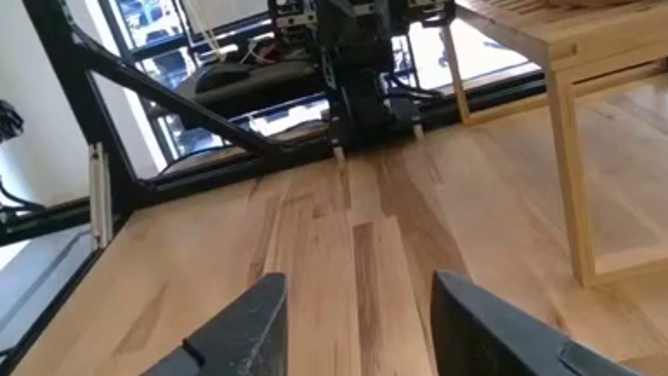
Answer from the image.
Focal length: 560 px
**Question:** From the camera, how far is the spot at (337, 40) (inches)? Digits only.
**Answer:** 21.3

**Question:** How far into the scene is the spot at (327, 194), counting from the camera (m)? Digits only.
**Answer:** 0.651

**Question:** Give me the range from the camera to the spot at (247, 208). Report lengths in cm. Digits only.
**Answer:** 68.1

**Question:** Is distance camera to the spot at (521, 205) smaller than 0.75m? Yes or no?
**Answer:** yes

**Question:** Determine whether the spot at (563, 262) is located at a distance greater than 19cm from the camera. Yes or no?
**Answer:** yes

